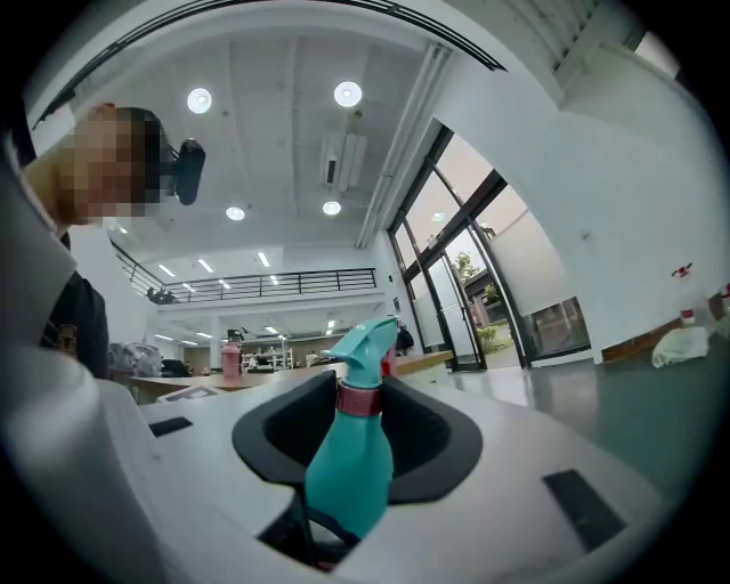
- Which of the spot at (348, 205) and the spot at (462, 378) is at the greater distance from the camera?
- It would be the spot at (348, 205).
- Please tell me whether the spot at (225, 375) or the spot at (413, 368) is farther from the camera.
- It's the spot at (225, 375).
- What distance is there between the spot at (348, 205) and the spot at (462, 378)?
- I'd say 5.26 m.
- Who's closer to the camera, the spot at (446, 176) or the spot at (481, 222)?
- The spot at (481, 222), I think.
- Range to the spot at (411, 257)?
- Its depth is about 4.35 m.
